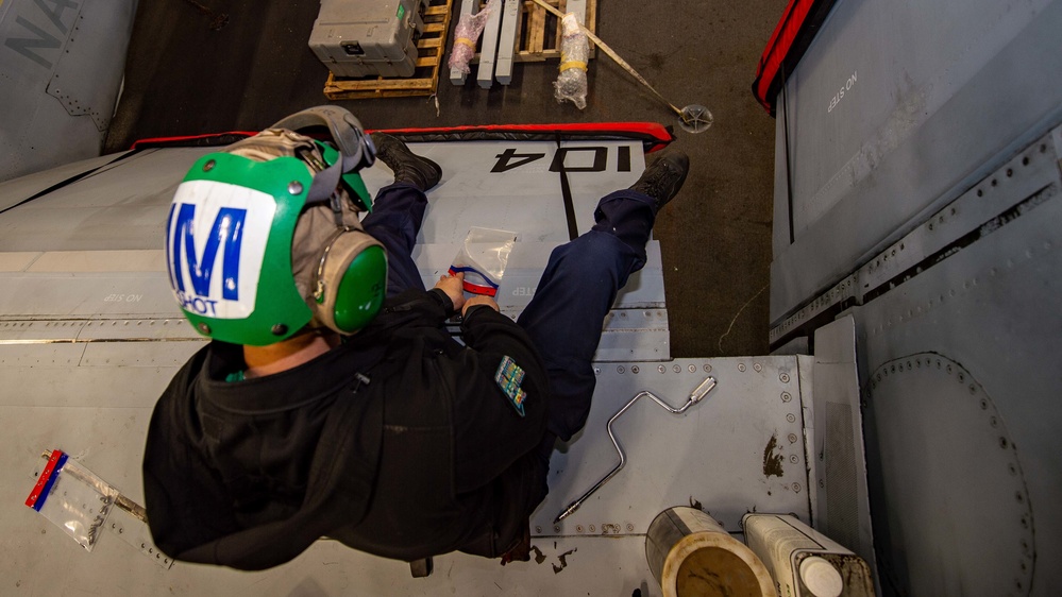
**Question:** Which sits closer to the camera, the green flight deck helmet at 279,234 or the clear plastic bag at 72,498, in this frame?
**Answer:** The green flight deck helmet.

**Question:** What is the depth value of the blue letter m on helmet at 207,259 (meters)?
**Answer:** About 0.644 m.

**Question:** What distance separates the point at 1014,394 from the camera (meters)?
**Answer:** About 0.718 m.

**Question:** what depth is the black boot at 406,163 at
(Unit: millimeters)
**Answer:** About 1463 mm.

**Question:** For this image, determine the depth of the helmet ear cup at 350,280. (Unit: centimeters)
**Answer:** About 66.5 cm.

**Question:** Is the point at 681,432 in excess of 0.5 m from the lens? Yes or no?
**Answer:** Yes.

